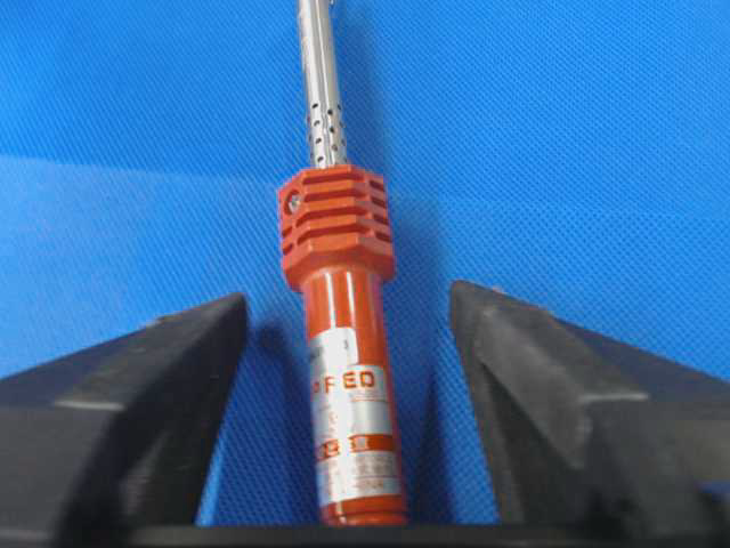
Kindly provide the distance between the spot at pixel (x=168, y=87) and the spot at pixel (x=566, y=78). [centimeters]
Estimated: 9.2 centimeters.

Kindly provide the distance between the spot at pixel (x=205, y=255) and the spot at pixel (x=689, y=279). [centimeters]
Estimated: 9.5 centimeters.

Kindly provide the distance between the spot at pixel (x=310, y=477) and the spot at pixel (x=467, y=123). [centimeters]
Estimated: 8.1 centimeters.

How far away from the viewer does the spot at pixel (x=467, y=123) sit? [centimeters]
The depth is 16.0 centimeters.

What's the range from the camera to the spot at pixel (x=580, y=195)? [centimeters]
Roughly 14.8 centimeters.

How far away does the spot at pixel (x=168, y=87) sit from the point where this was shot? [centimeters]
About 17.6 centimeters from the camera.

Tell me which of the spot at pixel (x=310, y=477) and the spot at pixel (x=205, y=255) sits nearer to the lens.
The spot at pixel (x=310, y=477), by the look of it.

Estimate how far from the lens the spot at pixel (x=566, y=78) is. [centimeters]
It's 16.1 centimeters away.

